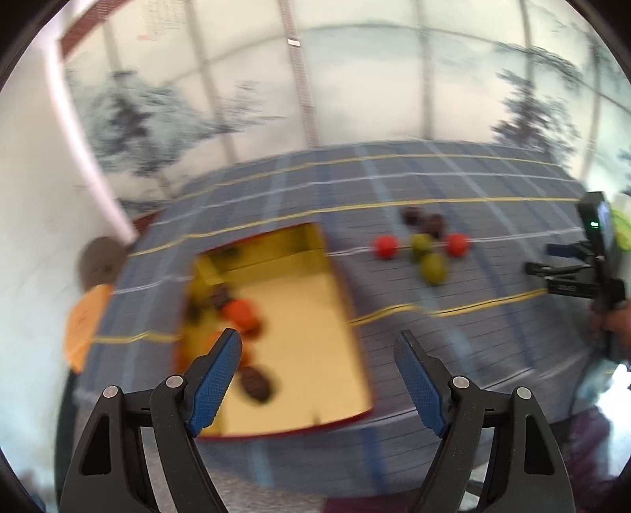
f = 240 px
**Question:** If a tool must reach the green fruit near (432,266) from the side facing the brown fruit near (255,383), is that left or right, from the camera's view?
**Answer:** left

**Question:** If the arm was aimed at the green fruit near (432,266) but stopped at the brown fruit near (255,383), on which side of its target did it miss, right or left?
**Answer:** left

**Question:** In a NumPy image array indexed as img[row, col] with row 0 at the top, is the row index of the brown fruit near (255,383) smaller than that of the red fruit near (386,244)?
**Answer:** no

